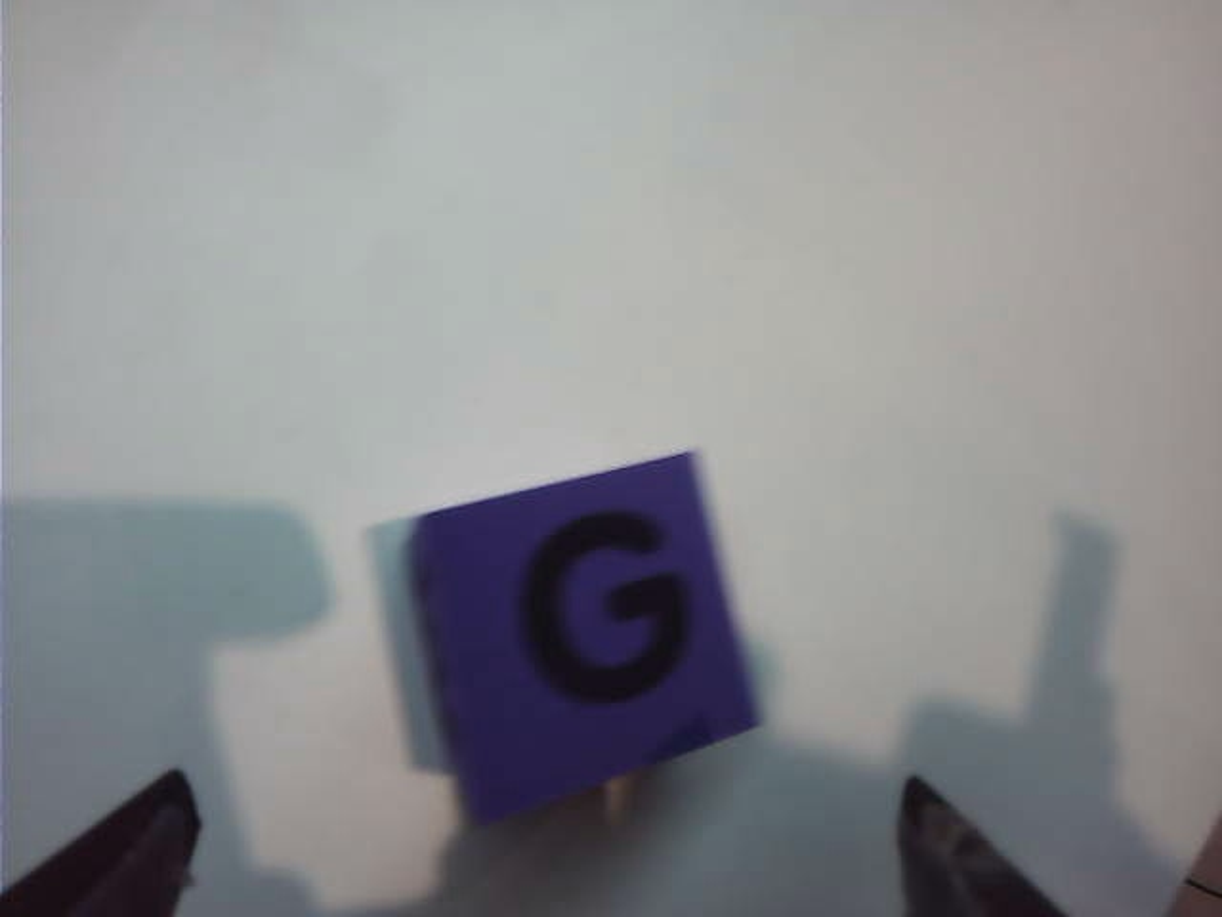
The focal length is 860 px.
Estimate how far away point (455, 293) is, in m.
0.200
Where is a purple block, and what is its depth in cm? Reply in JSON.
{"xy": [587, 660], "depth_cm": 14.3}
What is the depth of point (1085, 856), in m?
0.220
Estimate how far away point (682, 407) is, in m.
0.211
